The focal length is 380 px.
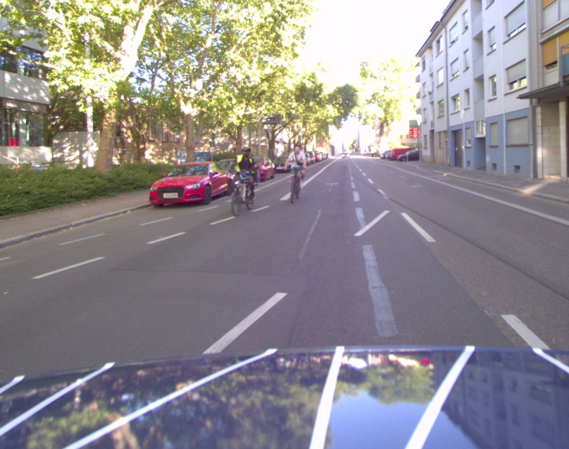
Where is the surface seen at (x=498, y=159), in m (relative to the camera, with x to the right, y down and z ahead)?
(12.29, -3.63, 20.02)

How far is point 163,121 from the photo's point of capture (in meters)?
46.0

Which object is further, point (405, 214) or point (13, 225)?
point (13, 225)

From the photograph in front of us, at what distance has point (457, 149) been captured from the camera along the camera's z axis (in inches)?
1139

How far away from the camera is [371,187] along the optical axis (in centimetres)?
1692

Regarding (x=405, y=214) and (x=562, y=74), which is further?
(x=562, y=74)

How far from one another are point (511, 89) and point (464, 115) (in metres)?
7.66

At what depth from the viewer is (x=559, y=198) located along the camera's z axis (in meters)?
11.0

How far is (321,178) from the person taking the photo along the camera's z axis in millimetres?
23528

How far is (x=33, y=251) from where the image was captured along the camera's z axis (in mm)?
8584

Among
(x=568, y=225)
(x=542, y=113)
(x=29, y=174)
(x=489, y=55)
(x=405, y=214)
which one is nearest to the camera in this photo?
(x=568, y=225)

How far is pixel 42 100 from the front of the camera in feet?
95.0

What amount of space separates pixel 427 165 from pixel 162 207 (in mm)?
27804

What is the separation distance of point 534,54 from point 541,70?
980mm

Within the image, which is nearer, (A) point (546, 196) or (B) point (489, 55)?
(A) point (546, 196)

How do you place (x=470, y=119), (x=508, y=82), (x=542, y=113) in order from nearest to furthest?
1. (x=542, y=113)
2. (x=508, y=82)
3. (x=470, y=119)

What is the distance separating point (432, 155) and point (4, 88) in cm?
3487

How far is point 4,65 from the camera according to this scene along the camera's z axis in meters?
26.0

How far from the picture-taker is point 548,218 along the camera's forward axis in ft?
27.9

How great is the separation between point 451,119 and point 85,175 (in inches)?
1012

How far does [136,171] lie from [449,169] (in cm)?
2183

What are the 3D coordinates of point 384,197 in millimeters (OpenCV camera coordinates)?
(3644, -988, 13295)

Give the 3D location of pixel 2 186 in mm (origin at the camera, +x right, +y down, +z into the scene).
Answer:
(-7944, -1255, 12422)
